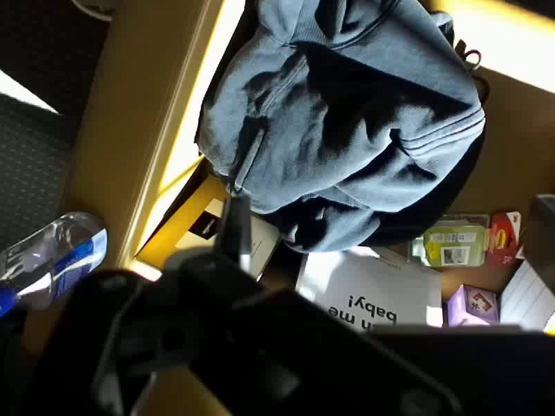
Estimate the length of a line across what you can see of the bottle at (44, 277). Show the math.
Actual span ≈ 7.2 cm
Endpoints: (22, 241), (56, 297)
Span in pixels = √((56 - 22)² + (297 - 241)²) = 66 px
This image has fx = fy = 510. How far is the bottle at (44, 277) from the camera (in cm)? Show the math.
Distance from the camera = focal length · actual span / span in pixels = 510 · 7.2 / 66 = 55.6 cm
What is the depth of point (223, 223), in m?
0.139
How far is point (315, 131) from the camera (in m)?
0.648
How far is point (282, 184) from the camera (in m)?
0.672
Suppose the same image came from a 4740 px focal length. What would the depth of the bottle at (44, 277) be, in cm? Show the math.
Distance from the camera = focal length · actual span / span in pixels = 4740 · 7.2 / 66 = 517.1 cm
